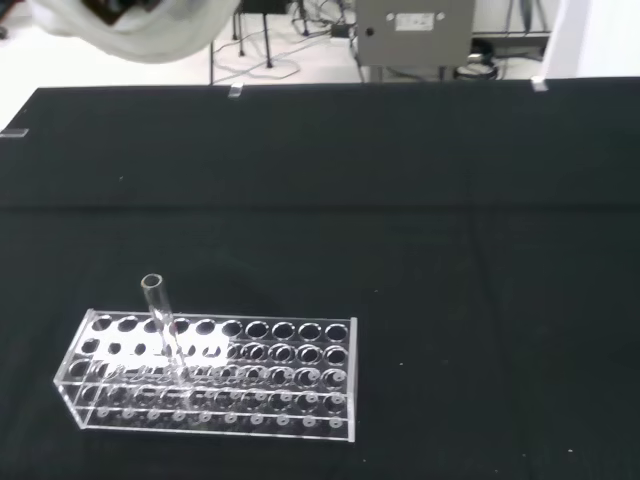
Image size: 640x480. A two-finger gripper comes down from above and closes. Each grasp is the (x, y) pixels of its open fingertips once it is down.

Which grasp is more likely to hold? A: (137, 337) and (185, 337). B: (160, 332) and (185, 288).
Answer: B

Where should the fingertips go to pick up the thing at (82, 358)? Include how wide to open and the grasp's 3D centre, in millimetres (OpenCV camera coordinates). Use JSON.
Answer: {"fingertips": [[134, 300], [189, 304]], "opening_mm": 46, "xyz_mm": [-133, 51, 505]}

